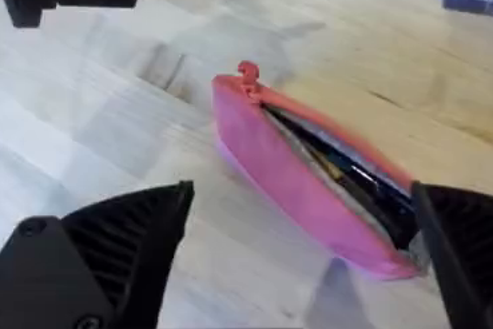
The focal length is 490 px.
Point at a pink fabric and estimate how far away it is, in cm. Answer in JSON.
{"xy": [262, 157], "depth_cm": 40.0}
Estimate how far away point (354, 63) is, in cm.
47.3
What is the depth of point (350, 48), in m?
0.479
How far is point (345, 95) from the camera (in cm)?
46.5
